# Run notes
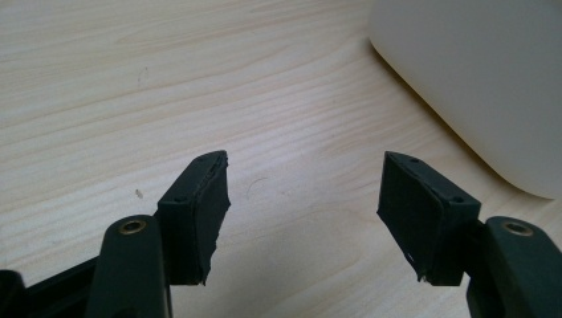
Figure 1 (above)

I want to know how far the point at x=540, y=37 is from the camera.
112 millimetres
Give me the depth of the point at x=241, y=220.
135 millimetres
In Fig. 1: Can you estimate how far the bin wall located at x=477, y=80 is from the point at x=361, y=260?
105 millimetres
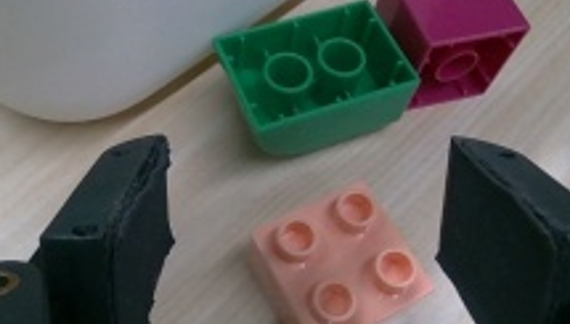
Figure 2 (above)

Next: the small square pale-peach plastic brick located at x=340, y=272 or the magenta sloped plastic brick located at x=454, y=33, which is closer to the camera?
the small square pale-peach plastic brick
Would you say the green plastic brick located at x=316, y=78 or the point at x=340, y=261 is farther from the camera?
the green plastic brick located at x=316, y=78
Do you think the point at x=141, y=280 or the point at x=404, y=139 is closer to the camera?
the point at x=141, y=280
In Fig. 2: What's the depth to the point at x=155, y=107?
169 millimetres
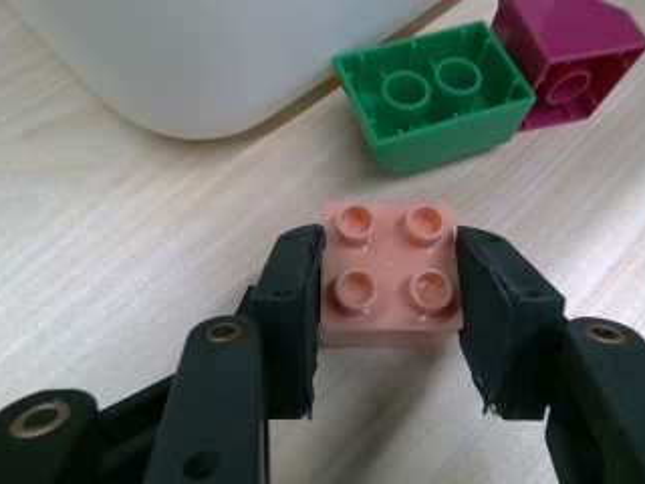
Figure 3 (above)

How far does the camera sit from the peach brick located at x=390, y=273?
88 millimetres
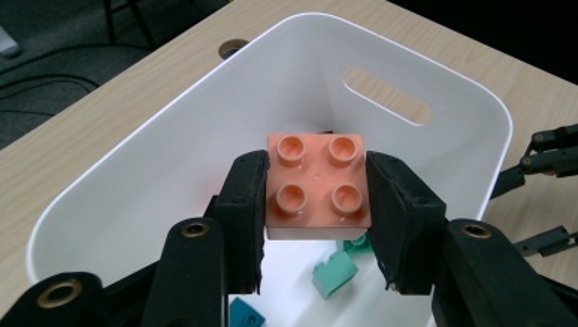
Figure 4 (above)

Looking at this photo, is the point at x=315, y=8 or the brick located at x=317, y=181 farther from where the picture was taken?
the point at x=315, y=8
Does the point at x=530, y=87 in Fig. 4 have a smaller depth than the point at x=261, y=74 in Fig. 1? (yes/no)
no
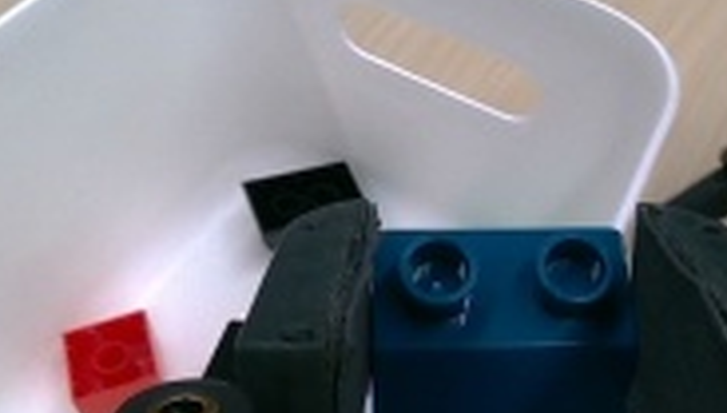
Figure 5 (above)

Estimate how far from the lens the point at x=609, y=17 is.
266 millimetres
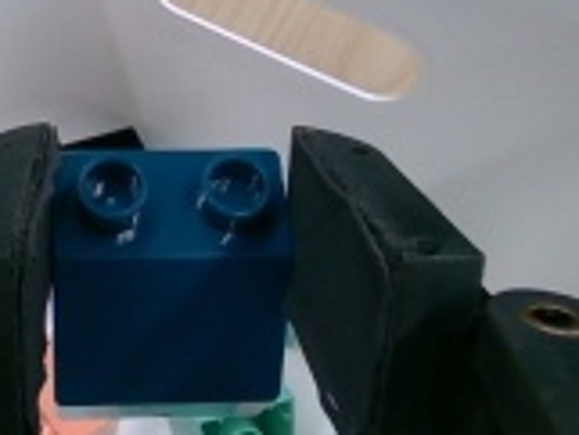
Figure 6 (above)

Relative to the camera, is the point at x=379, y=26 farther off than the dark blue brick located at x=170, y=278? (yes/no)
yes
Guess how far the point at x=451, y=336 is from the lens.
77 millimetres
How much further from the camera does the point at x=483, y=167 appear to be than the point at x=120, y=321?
148 millimetres
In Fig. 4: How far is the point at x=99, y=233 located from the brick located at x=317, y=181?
167 millimetres
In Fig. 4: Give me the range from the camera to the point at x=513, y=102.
419 millimetres
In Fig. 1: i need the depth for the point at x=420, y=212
78 millimetres
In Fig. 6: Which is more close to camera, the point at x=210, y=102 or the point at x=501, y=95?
the point at x=501, y=95
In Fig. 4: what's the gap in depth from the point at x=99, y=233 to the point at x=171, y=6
1344 millimetres
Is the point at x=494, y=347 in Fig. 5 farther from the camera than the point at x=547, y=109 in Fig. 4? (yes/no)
no
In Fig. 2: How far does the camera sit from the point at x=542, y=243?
76 millimetres
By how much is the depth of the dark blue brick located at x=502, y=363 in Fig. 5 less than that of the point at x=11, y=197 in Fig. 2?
64 millimetres
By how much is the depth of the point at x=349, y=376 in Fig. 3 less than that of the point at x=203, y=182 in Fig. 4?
171 millimetres
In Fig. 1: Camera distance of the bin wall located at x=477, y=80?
141 millimetres
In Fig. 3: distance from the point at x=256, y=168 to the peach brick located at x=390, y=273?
64 millimetres
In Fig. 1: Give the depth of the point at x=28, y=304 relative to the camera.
57 millimetres
